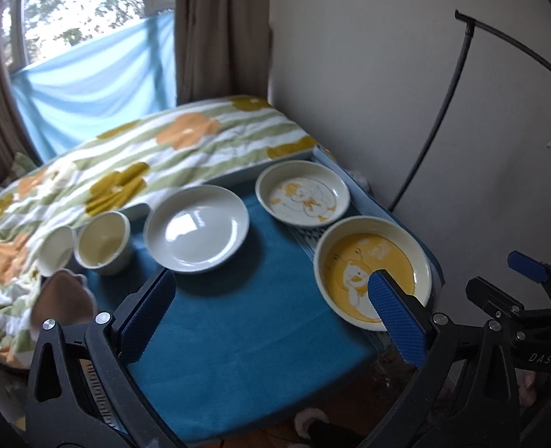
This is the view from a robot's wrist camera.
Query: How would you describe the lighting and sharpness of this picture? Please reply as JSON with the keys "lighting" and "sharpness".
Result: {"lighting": "rather dim indoors, with daylight coming from a window at the upper left", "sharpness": "a little soft, but the main objects are easy to make out"}
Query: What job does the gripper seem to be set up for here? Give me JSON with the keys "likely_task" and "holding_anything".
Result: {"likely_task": "picking up or arranging dishes on a table, though the exact goal isn't clear", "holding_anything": false}
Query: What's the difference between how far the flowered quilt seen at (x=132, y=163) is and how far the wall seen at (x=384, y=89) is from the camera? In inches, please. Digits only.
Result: 6.1
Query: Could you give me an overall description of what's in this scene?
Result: Black gripper fingers reach over a blue surface that holds several plates, some with a duck design, along with a few cups or small bowls at the left. Behind it is what looks like a bed with a colourful striped and floral cover, near a window with a light blue cloth and a dark curtain. A plain pale wall and a thin black curved pole are on the right.
